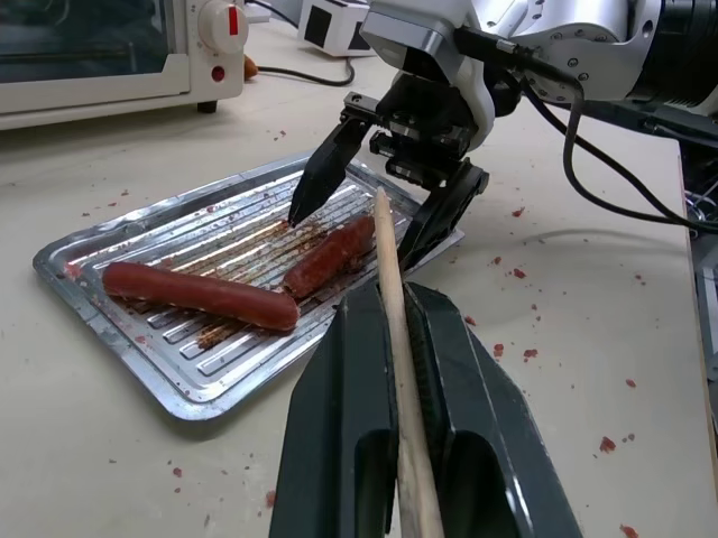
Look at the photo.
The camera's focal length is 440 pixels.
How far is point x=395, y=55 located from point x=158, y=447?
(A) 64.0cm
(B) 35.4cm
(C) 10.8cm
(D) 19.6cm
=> D
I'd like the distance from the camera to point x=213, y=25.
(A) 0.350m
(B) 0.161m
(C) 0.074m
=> A
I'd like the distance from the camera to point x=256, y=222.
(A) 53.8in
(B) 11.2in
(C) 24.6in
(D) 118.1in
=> B
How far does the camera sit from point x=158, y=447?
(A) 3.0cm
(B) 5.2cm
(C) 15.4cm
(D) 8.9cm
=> C
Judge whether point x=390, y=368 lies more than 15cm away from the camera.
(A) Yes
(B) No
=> B
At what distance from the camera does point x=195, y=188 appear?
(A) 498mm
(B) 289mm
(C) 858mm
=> B
